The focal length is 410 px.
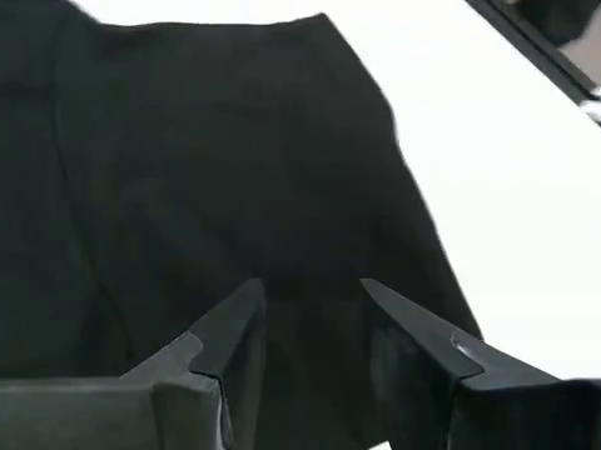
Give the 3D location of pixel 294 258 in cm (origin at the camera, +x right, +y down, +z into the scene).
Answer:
(-0.3, 1.6, 19.0)

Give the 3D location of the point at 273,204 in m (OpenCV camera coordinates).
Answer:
(-0.013, -0.010, 0.194)

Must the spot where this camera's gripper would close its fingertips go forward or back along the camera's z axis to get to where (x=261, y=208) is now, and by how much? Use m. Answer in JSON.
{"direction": "forward", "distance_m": 0.083}

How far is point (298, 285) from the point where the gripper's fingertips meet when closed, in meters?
0.078

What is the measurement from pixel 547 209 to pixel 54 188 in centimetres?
24.8

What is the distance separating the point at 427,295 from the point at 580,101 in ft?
0.466

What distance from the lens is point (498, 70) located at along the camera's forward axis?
0.761ft

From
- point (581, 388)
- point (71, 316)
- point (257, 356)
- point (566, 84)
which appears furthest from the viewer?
point (566, 84)

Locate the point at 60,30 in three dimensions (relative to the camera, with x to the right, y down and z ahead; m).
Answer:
(-0.123, -0.100, 0.198)

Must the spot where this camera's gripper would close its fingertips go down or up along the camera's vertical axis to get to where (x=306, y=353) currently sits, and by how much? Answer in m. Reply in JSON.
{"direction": "down", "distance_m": 0.037}

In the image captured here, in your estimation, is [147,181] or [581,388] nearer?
[581,388]

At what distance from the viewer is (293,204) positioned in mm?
195

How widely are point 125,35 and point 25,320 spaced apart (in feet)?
0.482

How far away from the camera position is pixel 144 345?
6.78 inches

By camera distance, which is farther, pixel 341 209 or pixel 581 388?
pixel 341 209

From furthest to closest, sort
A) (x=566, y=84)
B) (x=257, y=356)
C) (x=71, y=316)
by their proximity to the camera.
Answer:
(x=566, y=84), (x=71, y=316), (x=257, y=356)

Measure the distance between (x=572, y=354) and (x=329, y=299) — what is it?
0.405 ft

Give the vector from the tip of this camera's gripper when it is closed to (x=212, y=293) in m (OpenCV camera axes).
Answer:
(-0.042, 0.011, 0.070)

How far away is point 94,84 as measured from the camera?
19.5 centimetres

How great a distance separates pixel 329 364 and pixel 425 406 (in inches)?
4.59

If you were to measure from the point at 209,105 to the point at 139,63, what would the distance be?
4.3 centimetres

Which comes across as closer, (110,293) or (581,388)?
(581,388)

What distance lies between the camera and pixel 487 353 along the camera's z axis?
68mm

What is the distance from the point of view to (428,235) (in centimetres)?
20.3

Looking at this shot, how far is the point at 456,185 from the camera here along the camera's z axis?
215 mm

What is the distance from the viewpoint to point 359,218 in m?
0.199

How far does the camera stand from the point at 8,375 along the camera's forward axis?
0.528 feet
